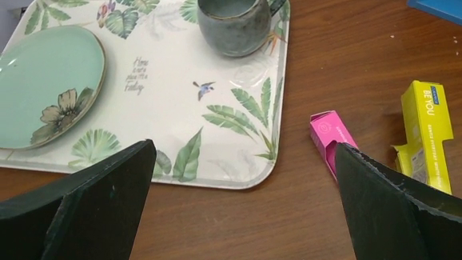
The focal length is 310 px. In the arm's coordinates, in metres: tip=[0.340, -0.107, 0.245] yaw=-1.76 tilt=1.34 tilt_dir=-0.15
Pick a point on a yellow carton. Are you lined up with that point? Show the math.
Yellow carton: pixel (420, 160)
Where the gripper would land if it went straight down: (279, 217)
Gap right in the picture ~ 0.142 m
Gap up in the picture ~ 0.039 m
Picture right, in the arm's axes = (cos(yaw), sin(yaw)) = (cos(-1.76), sin(-1.76)) = (-0.188, -0.982)
Picture up, in the arm's axes = (-sin(yaw), cos(yaw)) = (0.982, -0.188)
Move = gap right * picture right + gap up * picture up = 0.142 * (-0.188, -0.982) + 0.039 * (0.982, -0.188) = (0.012, -0.147) m
Target = tip + move = (0.340, -0.107) + (0.012, -0.147) = (0.352, -0.254) m
Distance to move = sqrt(0.012**2 + (-0.147)**2) = 0.147 m
Lined up (within 0.02 m)? 0.147 >= 0.02, so no
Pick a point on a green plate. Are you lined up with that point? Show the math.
Green plate: pixel (52, 72)
Where the gripper would land if it went straight down: (279, 217)
Gap right in the picture ~ -0.329 m
Gap up in the picture ~ 0.204 m
Picture right, in the arm's axes = (cos(yaw), sin(yaw)) = (cos(-1.76), sin(-1.76)) = (-0.188, -0.982)
Picture up, in the arm's axes = (-sin(yaw), cos(yaw)) = (0.982, -0.188)
Move = gap right * picture right + gap up * picture up = -0.329 * (-0.188, -0.982) + 0.204 * (0.982, -0.188) = (0.262, 0.285) m
Target = tip + move = (0.340, -0.107) + (0.262, 0.285) = (0.602, 0.178) m
Distance to move = sqrt(0.262**2 + 0.285**2) = 0.387 m
Lined up (within 0.02 m)? 0.387 >= 0.02, so no
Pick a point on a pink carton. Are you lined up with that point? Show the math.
Pink carton: pixel (329, 131)
Where the gripper would land if it went straight down: (279, 217)
Gap right in the picture ~ 0.061 m
Gap up in the picture ~ 0.083 m
Picture right, in the arm's axes = (cos(yaw), sin(yaw)) = (cos(-1.76), sin(-1.76)) = (-0.188, -0.982)
Picture up, in the arm's axes = (-sin(yaw), cos(yaw)) = (0.982, -0.188)
Move = gap right * picture right + gap up * picture up = 0.061 * (-0.188, -0.982) + 0.083 * (0.982, -0.188) = (0.070, -0.076) m
Target = tip + move = (0.340, -0.107) + (0.070, -0.076) = (0.410, -0.183) m
Distance to move = sqrt(0.070**2 + (-0.076)**2) = 0.103 m
Lined up (within 0.02 m)? 0.103 >= 0.02, so no
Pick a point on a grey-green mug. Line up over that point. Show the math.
Grey-green mug: pixel (240, 28)
Where the gripper would land if it went straight down: (279, 217)
Gap right in the picture ~ -0.034 m
Gap up in the picture ~ 0.203 m
Picture right, in the arm's axes = (cos(yaw), sin(yaw)) = (cos(-1.76), sin(-1.76)) = (-0.188, -0.982)
Picture up, in the arm's axes = (-sin(yaw), cos(yaw)) = (0.982, -0.188)
Move = gap right * picture right + gap up * picture up = -0.034 * (-0.188, -0.982) + 0.203 * (0.982, -0.188) = (0.206, -0.005) m
Target = tip + move = (0.340, -0.107) + (0.206, -0.005) = (0.546, -0.112) m
Distance to move = sqrt(0.206**2 + (-0.005)**2) = 0.206 m
Lined up before the move (within 0.02 m)? 0.206 >= 0.02, so no
